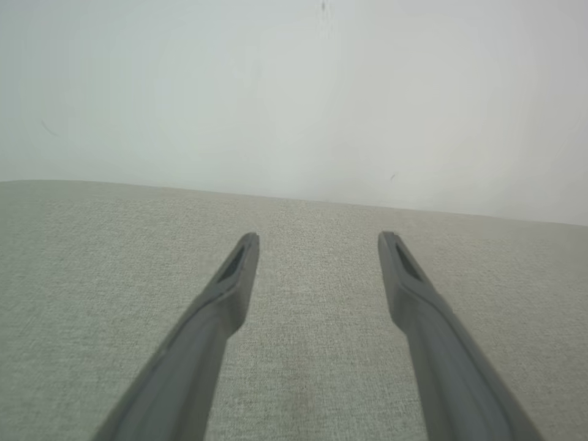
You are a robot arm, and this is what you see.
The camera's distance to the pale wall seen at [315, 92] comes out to 19 in.
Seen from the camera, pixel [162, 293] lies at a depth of 8 in.
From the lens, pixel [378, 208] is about 16 in away.
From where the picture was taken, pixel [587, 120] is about 21 in away.
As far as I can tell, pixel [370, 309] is 9 in from the camera.
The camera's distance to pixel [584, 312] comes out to 10 in.
